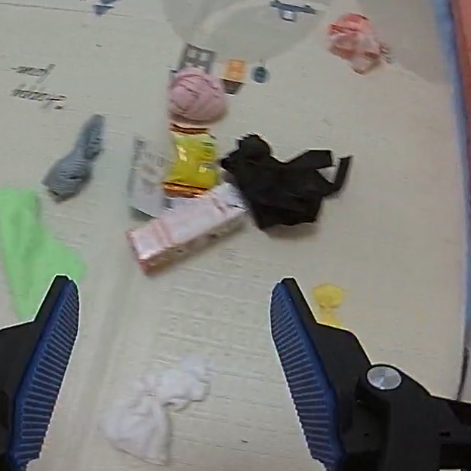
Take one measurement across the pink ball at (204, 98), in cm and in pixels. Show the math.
Actual size ≈ 7.6 cm
Edge pixels: (167, 98), (229, 98)
Size in pixels = 229 - 167 = 62 px
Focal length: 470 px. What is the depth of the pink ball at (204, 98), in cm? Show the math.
Depth = focal length * actual size / size in pixels = 470 * 7.6 / 62 = 57.6 cm
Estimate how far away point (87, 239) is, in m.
0.52
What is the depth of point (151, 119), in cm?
59.5
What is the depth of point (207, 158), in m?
0.54
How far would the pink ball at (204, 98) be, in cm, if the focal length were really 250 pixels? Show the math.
Depth = focal length * actual size / size in pixels = 250 * 7.6 / 62 = 30.6 cm
